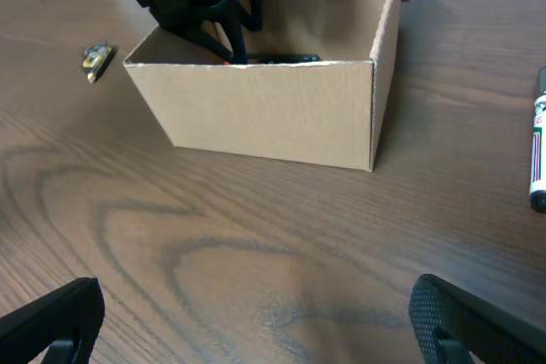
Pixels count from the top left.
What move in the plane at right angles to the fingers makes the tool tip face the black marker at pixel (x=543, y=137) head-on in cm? Right 19.8cm; up 0.6cm.
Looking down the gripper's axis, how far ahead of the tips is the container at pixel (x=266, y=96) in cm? 16.4cm.
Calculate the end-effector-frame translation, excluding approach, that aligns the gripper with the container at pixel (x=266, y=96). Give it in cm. Right 0.9cm; up 2.9cm.
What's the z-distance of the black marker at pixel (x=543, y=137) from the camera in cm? 22.2cm.
